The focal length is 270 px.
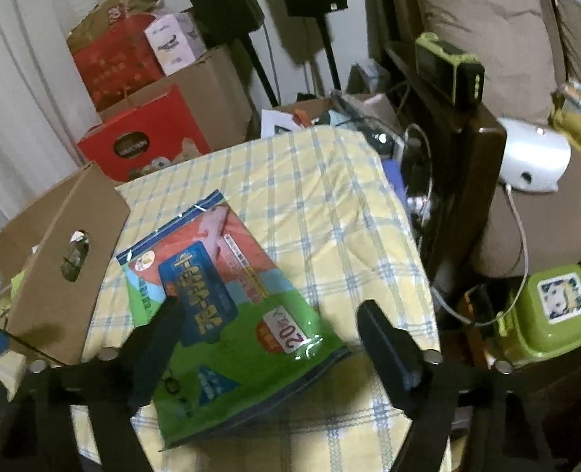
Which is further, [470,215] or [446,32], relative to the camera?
[446,32]

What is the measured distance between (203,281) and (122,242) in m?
0.17

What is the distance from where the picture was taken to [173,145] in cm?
60.1

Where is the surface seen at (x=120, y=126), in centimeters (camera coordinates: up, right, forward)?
(26.9, -41.2, 53.0)

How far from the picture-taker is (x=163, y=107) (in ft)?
1.71

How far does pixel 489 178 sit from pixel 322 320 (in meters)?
0.35

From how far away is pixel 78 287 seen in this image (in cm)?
21.6

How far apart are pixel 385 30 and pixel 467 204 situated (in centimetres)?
72.1

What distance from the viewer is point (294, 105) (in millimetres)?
668

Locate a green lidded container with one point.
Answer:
(551, 309)

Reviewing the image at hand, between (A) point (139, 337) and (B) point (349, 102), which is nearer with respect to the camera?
(A) point (139, 337)

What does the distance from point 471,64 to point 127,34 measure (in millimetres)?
736

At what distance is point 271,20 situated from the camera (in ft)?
2.41

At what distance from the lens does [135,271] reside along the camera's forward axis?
23.0 cm

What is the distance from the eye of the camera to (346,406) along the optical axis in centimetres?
13.8

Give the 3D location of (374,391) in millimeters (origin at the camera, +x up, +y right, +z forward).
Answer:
(-94, 52, 140)

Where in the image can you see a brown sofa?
(498, 67)

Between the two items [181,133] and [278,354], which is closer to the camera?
[278,354]

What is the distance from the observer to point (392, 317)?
0.17 meters
